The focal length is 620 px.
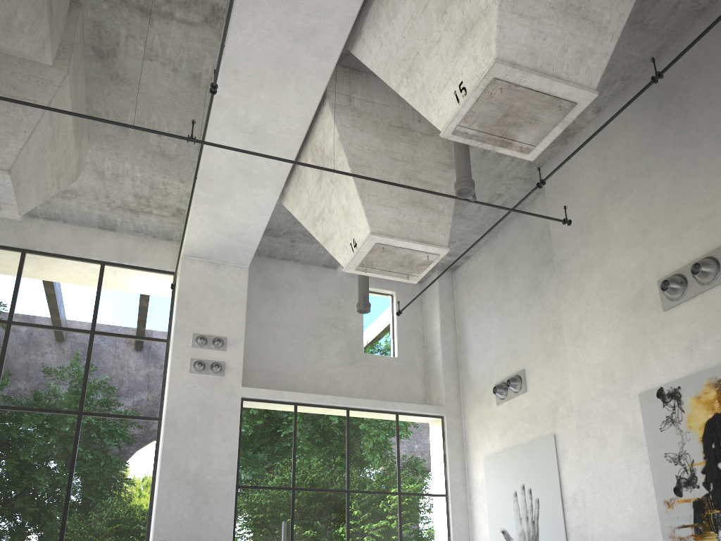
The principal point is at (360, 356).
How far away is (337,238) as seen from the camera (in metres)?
9.27

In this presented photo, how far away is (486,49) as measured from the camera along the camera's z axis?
229 inches

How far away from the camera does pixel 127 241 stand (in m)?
13.4

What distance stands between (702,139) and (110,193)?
10.1 metres

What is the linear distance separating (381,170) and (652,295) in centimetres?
414

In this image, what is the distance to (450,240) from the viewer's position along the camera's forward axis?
13790 mm

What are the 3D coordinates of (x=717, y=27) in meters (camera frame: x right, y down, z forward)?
(4.64, -4.29, 8.05)

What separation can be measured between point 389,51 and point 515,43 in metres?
2.01

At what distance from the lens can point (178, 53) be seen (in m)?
8.86

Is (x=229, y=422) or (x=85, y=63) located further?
(x=229, y=422)

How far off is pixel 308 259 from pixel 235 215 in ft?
10.8

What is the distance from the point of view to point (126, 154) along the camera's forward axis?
35.9 ft

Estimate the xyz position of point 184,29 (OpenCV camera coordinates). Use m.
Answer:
(-2.42, -4.48, 8.48)

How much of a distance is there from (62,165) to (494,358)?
28.5ft

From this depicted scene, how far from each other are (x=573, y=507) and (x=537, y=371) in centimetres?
260

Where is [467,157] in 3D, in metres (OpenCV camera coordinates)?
(1.23, -2.30, 7.15)

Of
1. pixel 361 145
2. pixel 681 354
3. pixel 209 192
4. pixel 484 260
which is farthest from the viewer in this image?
pixel 484 260

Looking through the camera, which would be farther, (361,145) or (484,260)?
(484,260)

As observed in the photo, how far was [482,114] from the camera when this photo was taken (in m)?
6.33

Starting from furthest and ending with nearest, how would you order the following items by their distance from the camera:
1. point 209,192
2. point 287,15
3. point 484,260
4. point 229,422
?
point 484,260, point 229,422, point 209,192, point 287,15

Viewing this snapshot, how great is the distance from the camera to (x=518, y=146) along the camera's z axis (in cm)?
680

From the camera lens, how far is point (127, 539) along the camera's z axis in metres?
23.3

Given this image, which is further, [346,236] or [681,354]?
[346,236]
